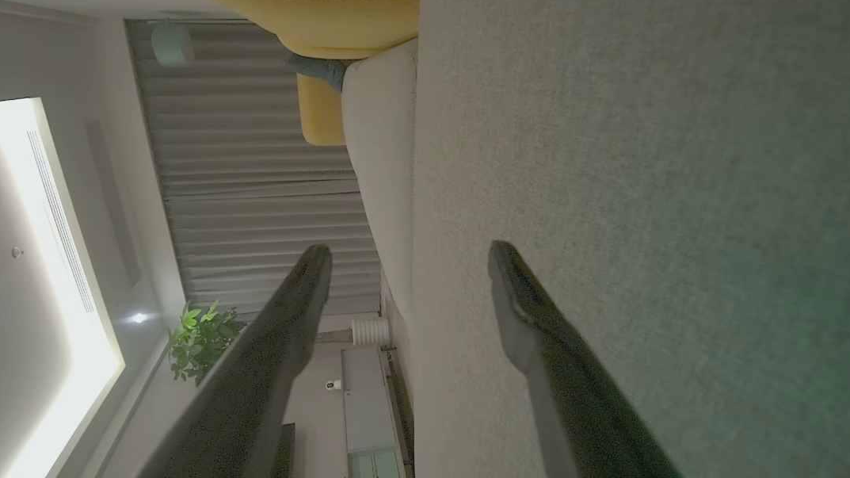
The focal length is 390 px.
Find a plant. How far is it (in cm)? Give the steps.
Pixel: (204, 334)
Edges: (172, 370), (217, 312)
Apparent size = √((217 − 172)² + (370 − 312)²) = 73 px
True size ≈ 61.6 cm
Depth = focal length × true size ÷ apparent size = 390 × 61.6 ÷ 73 = 329.1 cm
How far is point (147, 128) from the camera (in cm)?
345.2
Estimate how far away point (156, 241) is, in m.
3.730
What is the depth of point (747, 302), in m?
0.092
